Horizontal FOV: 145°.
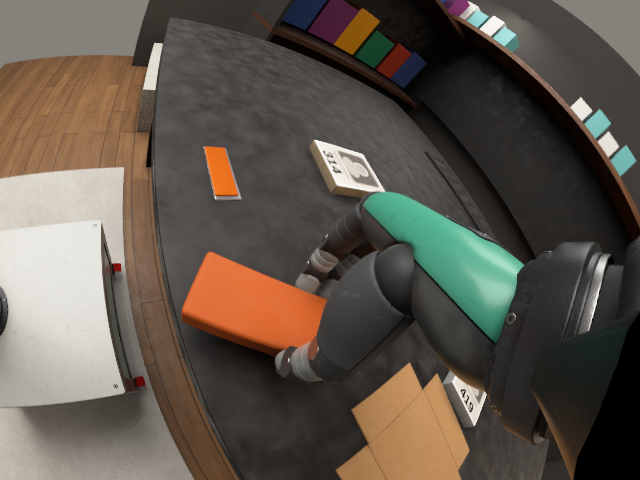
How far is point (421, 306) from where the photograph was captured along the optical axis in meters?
0.081

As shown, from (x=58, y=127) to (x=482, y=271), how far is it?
1.759 meters

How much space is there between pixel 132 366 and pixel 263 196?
764 millimetres

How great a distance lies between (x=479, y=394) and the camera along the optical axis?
33.3 centimetres

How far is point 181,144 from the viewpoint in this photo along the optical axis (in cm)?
29.8

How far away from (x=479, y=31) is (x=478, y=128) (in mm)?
666

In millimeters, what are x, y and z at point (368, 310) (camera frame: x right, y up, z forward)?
(19, -28, 95)

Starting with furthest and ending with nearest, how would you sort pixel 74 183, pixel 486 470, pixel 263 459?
1. pixel 74 183
2. pixel 486 470
3. pixel 263 459

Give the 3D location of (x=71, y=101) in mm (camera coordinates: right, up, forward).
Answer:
(-1554, 866, 847)

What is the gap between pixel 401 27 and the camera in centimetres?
122.2

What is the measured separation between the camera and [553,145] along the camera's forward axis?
96.9 cm

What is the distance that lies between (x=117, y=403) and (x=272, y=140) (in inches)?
35.19

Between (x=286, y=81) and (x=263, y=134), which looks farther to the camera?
(x=286, y=81)

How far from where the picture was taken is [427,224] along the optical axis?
9.5cm

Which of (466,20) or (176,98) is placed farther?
(466,20)

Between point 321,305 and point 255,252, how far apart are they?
0.347 feet

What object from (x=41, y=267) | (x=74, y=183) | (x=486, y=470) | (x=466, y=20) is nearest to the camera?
(x=486, y=470)

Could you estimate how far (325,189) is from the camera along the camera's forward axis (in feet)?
1.389

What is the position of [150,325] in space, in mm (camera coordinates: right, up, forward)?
(-597, -301, 716)

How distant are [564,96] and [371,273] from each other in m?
1.967

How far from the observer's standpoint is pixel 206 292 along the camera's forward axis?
0.173 m

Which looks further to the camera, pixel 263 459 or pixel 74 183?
pixel 74 183

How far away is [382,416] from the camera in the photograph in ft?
0.798
